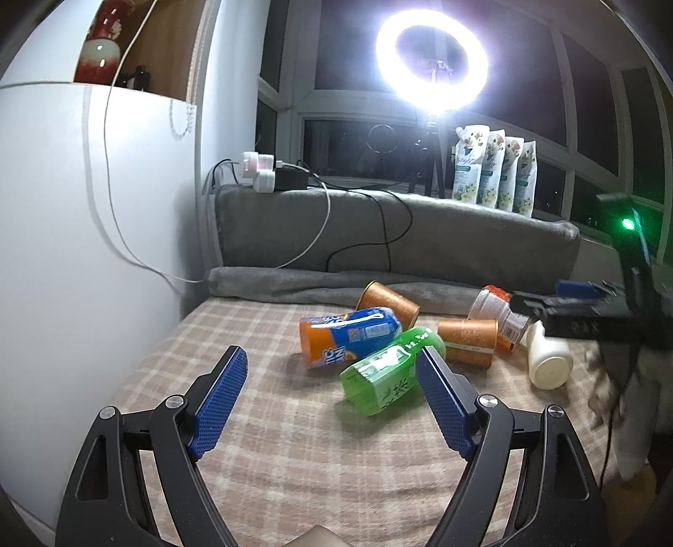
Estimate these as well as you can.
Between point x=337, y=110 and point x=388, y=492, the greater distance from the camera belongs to point x=337, y=110.
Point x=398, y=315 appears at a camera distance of 369 millimeters.
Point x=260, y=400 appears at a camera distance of 261 millimeters.
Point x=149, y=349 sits 363 millimeters from the camera.
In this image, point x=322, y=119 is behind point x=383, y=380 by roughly 844 millimeters.
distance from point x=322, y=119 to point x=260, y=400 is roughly 1222 millimeters
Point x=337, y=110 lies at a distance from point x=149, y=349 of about 1185 millimeters.
